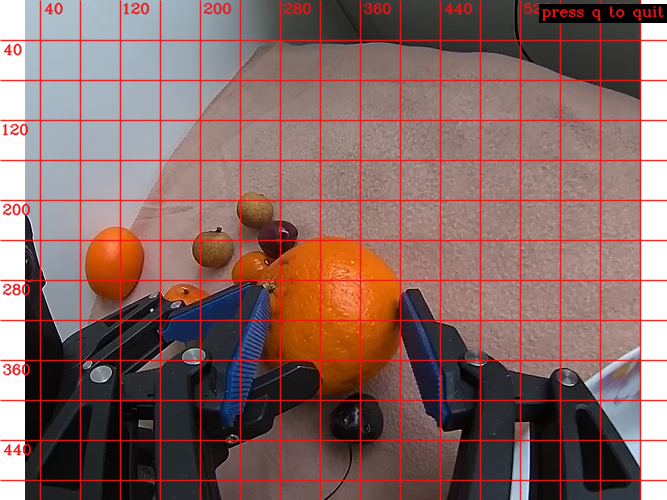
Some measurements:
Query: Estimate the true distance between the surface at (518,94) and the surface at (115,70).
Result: Just about 347 millimeters.
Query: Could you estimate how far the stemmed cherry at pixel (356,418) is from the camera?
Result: Somewhere near 125 millimeters.
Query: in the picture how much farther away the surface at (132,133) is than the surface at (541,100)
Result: 133 millimeters behind.
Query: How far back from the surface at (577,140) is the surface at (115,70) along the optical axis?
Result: My estimate is 102 millimeters.
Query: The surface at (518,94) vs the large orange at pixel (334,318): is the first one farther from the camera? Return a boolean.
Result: True
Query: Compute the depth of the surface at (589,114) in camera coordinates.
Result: 124 millimeters, roughly.
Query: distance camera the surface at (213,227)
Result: It's roughly 248 millimeters from the lens.
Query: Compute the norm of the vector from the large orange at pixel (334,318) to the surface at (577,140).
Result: They're about 151 millimeters apart.
